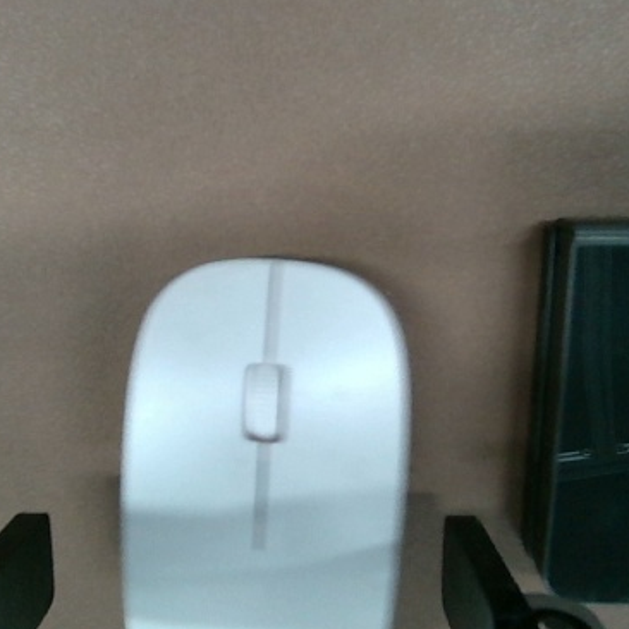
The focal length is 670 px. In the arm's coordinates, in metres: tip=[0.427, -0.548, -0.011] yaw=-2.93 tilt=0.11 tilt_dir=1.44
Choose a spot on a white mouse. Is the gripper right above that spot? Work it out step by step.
White mouse: at (262, 466)
Going straight down, the gripper lands at: (247, 554)
Offset right in the image ≈ 0.007 m
Offset up in the image ≈ 0.038 m
Image right, in the arm's axes = (cos(yaw), sin(yaw)) = (cos(-2.93), sin(-2.93)) = (-0.978, -0.210)
Image up, in the arm's axes = (-sin(yaw), cos(yaw)) = (0.210, -0.978)
Move = offset right × image right + offset up × image up = 0.007 × (-0.978, -0.210) + 0.038 × (0.210, -0.978) = (0.001, -0.039) m
Target = tip + move = (0.427, -0.548) + (0.001, -0.039) = (0.428, -0.587) m
Length of the move = √(0.001² + (-0.039)²) = 0.039 m
Lined up (within 0.02 m)? 0.039 ≥ 0.02, so no
